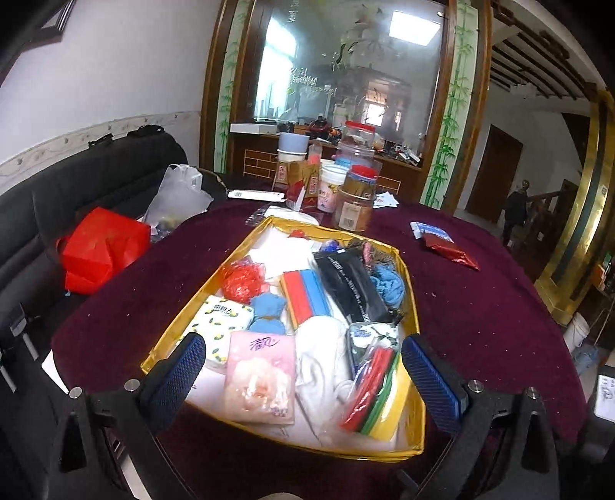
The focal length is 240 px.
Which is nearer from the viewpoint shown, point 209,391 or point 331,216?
point 209,391

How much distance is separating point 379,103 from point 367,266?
51.86 inches

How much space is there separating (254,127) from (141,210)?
0.81 metres

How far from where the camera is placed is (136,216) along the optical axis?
849 mm

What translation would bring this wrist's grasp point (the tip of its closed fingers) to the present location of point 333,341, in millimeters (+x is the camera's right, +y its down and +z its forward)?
(28, 36, 80)

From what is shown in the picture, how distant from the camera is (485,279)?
42.7 cm

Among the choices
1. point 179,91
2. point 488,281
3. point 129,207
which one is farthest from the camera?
point 179,91

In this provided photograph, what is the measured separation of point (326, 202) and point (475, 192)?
15.431ft

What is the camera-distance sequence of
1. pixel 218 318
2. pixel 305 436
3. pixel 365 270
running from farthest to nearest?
pixel 365 270 → pixel 218 318 → pixel 305 436

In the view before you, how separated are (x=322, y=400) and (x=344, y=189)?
38.5 centimetres

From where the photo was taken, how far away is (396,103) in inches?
43.26

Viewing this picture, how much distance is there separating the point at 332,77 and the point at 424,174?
829 millimetres

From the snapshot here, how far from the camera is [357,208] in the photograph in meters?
0.44

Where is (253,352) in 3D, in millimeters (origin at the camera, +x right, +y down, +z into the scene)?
(-40, 70, 176)

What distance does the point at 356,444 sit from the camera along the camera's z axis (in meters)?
0.15

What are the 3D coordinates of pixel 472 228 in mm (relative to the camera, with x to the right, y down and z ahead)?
(601, -130, 678)

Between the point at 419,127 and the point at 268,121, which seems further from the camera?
the point at 268,121

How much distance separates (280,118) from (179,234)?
1376mm

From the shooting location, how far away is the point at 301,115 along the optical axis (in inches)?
51.82

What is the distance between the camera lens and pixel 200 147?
57.15 inches

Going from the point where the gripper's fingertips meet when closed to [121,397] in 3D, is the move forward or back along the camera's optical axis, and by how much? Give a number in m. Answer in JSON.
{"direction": "back", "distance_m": 0.080}

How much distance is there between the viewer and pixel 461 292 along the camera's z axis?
14.50 inches

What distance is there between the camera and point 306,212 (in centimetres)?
52.5

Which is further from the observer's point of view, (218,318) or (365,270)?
(365,270)

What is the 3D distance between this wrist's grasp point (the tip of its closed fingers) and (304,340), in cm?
8.7

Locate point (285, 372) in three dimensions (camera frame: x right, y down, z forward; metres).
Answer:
(-0.015, 0.084, 0.171)

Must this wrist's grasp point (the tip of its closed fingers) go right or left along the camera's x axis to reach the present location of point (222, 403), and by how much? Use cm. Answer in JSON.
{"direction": "left", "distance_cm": 6.1}
